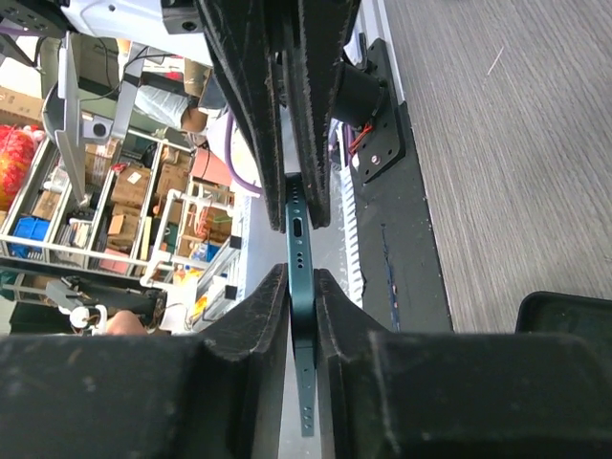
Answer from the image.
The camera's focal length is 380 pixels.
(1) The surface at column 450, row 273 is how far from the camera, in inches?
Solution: 12.0 inches.
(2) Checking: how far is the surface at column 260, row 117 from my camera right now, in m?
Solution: 0.116 meters.
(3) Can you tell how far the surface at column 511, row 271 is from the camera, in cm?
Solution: 25.9 centimeters.
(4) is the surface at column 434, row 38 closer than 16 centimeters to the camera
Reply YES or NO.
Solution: NO.
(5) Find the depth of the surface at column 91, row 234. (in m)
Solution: 3.564 meters.
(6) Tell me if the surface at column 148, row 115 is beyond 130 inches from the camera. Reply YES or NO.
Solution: NO.
